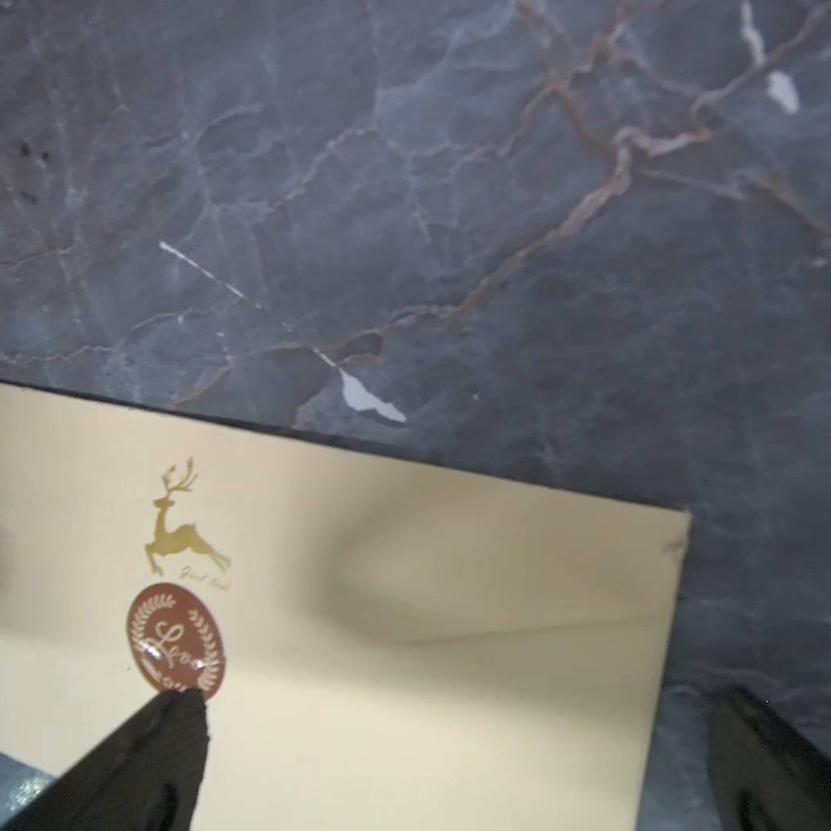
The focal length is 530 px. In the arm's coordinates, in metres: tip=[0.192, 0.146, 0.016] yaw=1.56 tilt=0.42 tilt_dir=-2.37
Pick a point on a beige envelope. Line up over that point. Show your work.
Beige envelope: pixel (415, 625)
Spot straight below the gripper: (481, 662)
Error right in the image ≈ -0.015 m
Error up in the image ≈ 0.005 m
Image right, in the arm's axes = (cos(yaw), sin(yaw)) = (cos(1.56), sin(1.56)) = (0.011, 1.000)
Image up, in the arm's axes = (-sin(yaw), cos(yaw)) = (-1.000, 0.011)
Move = error right × image right + error up × image up = -0.015 × (0.011, 1.000) + 0.005 × (-1.000, 0.011) = (-0.005, -0.015) m
New position = tip + move = (0.192, 0.146) + (-0.005, -0.015) = (0.187, 0.131) m
Distance to move = √((-0.005)² + (-0.015)²) = 0.016 m
Already lined up (within 0.02 m)? 0.016 < 0.02, so yes
